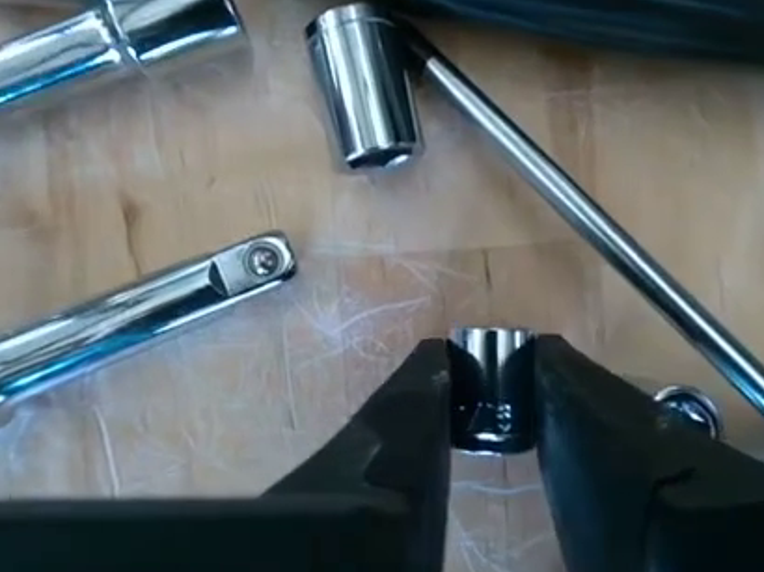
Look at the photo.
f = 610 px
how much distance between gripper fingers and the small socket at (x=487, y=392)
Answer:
roughly 1.0cm
